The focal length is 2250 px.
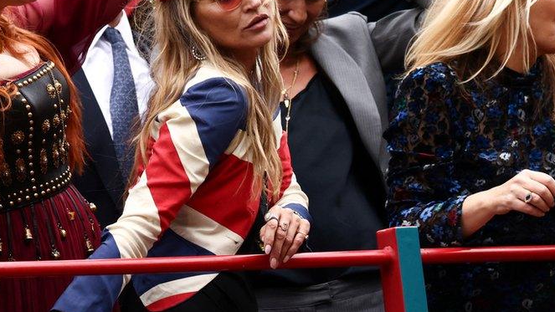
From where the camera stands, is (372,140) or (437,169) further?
(372,140)

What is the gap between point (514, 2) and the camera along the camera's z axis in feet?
18.8

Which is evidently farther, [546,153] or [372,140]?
[372,140]

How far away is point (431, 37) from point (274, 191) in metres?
0.62

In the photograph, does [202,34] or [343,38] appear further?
[343,38]

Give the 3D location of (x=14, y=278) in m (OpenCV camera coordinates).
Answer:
(-0.59, 0.28, 5.10)

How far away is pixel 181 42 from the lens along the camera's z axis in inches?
226

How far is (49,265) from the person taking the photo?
466cm

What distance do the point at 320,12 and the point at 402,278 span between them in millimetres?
2304

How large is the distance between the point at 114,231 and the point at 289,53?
232cm

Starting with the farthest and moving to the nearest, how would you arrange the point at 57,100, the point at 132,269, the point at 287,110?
the point at 287,110 → the point at 57,100 → the point at 132,269

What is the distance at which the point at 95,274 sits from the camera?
4.73 m

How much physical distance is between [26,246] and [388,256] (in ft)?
3.04

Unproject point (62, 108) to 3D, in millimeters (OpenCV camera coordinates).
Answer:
(-544, -121, 5708)

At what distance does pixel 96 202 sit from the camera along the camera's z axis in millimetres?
6910

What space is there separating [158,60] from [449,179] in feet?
2.74

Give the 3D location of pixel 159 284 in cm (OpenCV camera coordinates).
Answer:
(-27, 30, 517)

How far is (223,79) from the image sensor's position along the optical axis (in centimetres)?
535

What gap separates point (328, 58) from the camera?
7168 millimetres

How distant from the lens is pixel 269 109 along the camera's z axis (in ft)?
19.1

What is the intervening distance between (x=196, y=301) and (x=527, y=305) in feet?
2.82

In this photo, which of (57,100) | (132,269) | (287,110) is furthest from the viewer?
(287,110)

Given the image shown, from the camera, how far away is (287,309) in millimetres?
6599
